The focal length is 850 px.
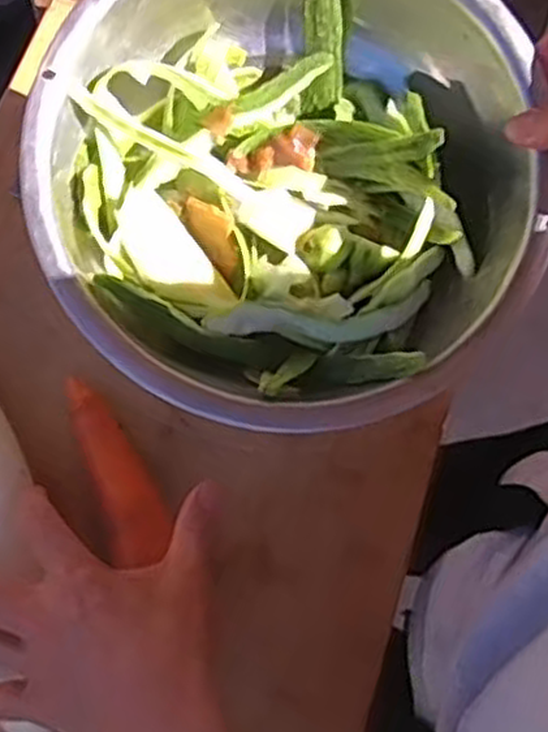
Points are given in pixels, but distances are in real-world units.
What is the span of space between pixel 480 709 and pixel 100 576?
175mm

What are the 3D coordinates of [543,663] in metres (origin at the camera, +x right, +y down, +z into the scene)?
(0.101, 0.112, 0.349)

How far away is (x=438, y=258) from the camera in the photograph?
44.8 centimetres

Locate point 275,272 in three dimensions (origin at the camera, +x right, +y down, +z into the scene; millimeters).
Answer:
(0, -49, 438)

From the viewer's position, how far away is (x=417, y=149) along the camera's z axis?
44.1 centimetres

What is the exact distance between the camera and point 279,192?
0.463 meters

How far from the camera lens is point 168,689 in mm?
371

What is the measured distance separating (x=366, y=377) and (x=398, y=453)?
0.134 metres

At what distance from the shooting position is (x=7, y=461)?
47.1 centimetres

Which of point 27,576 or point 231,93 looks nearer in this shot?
point 27,576

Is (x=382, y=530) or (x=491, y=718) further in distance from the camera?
(x=382, y=530)

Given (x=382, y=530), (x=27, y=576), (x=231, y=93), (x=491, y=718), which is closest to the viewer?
(x=491, y=718)

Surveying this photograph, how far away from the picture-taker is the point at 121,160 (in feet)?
1.469

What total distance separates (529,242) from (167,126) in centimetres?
19.5

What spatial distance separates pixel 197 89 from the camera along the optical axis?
441mm

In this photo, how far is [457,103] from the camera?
0.465 metres

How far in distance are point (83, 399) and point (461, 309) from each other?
0.743 feet

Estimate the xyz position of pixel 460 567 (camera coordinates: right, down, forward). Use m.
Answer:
(0.106, 0.116, 0.525)

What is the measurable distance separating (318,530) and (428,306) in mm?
160

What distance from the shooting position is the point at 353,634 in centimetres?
51.6

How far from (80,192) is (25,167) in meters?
0.039

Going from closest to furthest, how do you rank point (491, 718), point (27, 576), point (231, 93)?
point (491, 718)
point (27, 576)
point (231, 93)
